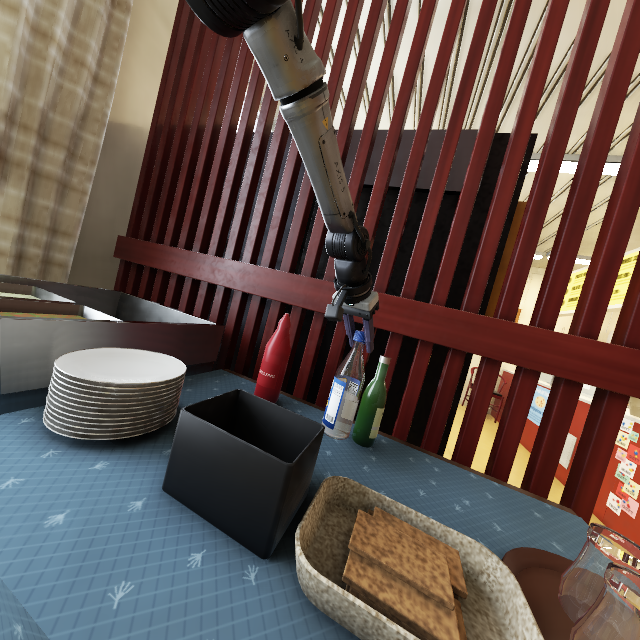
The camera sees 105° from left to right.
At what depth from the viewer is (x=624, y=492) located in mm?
1849

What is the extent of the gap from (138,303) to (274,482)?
1.090 meters

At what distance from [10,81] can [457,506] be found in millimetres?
1797

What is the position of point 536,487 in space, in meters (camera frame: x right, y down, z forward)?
(0.564, 0.436, 0.637)

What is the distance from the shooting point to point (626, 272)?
8.214 feet

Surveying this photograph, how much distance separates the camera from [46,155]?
967 mm

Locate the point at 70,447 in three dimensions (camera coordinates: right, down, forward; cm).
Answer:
(-38.1, 19.5, 37.4)

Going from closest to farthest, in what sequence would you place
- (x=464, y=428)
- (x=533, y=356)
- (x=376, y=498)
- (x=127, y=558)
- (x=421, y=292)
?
(x=127, y=558) < (x=376, y=498) < (x=533, y=356) < (x=464, y=428) < (x=421, y=292)

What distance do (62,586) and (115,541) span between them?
4.7cm

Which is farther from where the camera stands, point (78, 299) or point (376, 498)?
point (78, 299)

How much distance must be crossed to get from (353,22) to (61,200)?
1.346m

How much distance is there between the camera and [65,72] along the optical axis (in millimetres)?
957

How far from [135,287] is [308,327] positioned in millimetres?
868

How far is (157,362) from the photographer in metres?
0.528

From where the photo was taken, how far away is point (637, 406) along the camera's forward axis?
2026mm

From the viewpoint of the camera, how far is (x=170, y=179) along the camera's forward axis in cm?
112.2

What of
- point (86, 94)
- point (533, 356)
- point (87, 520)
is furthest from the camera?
point (86, 94)

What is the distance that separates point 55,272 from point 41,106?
2.024ft

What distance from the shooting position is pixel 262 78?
1006 mm

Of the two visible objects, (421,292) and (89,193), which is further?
(89,193)

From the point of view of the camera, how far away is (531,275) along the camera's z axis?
439.9cm

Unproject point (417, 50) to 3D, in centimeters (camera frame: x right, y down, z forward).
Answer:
(31.3, -86.6, 78.5)

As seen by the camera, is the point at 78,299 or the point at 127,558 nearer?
the point at 127,558
